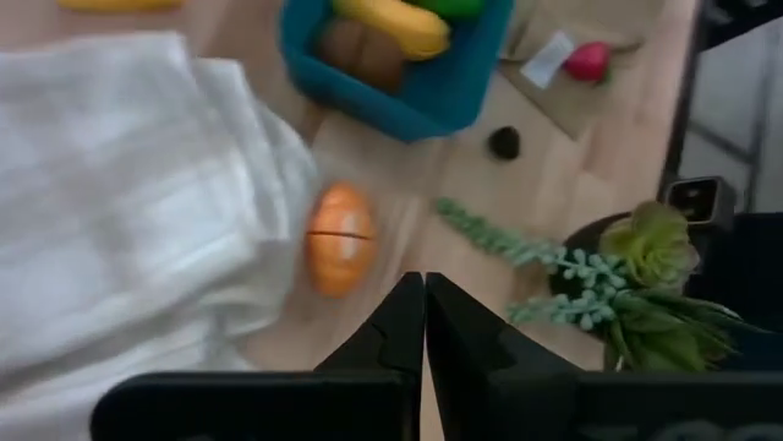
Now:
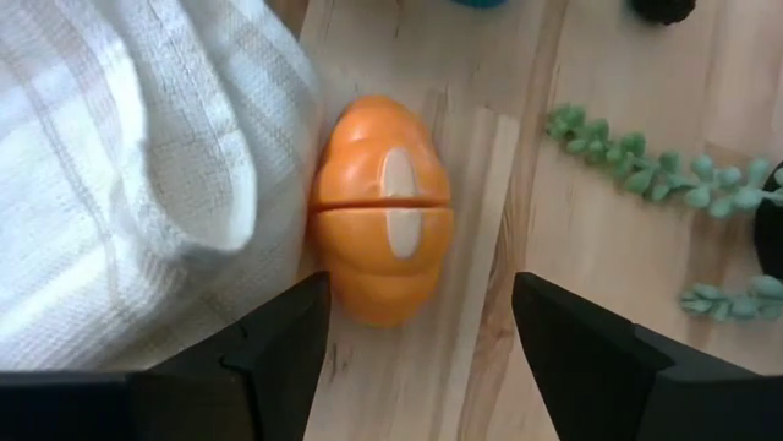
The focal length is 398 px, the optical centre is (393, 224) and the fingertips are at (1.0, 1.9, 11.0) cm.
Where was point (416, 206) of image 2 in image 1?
[357, 237]
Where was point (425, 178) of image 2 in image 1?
[363, 226]
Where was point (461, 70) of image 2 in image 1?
[392, 175]
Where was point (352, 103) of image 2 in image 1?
[332, 186]
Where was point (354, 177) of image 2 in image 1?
[329, 220]
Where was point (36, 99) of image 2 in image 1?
[203, 173]
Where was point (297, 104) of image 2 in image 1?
[308, 186]
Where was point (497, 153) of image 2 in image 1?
[406, 218]
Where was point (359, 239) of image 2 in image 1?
[327, 248]
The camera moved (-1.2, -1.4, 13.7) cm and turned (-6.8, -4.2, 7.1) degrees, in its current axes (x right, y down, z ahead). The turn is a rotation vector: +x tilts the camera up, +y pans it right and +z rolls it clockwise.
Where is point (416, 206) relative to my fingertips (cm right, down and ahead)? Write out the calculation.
In image 1: (357, 237)
Lens distortion: small
With the camera's turn undone = (357, 237) rotated by (6.8, 4.2, -7.1) degrees = (385, 192)
Disparity in x = 385 - 416 = -31 px
Pixels from centre = 385 - 393 = -8 px
Depth = (focal length · move right - pixels from centre · move ahead) / disparity = (398 · (-1.2) - (-8) · 13.7) / (-31) = (-477.6 - (-109.6)) / (-31) = -368 / (-31) = 11.9 cm
Right of the camera = (x - centre x) · depth / focal length = (416 - 393) · 11.9 / 398 = 0.7 cm
Down from the camera = (y - centre y) · depth / focal length = (206 - 224) · 11.9 / 398 = -0.5 cm
From the fingertips = (right, down, depth) - fingertips = (0.7, -0.5, 11.9) - (1.0, 1.9, 11.0) = (-0.3, -2.4, 0.9) cm
Would closing now pinch that exact spot? no
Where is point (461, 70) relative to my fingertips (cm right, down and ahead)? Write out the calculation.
In image 1: (392, 175)
Lens distortion: small
With the camera's turn undone = (392, 175) rotated by (6.8, 4.2, -7.1) degrees = (412, 125)
Disparity in y = 125 - 70 = 55 px
Pixels from centre = 125 - 224 = -99 px
Depth = (focal length · move down - pixels from centre · move ahead) / disparity = (398 · (-1.4) - (-99) · 13.7) / 55 = (-557.2 - (-1356.3)) / 55 = 799.1 / 55 = 14.5 cm
Right of the camera = (x - centre x) · depth / focal length = (461 - 393) · 14.5 / 398 = 2.5 cm
Down from the camera = (y - centre y) · depth / focal length = (70 - 224) · 14.5 / 398 = -5.6 cm
From the fingertips = (right, down, depth) - fingertips = (2.5, -5.6, 14.5) - (1.0, 1.9, 11.0) = (1.5, -7.5, 3.5) cm
Would closing now pinch that exact spot? no
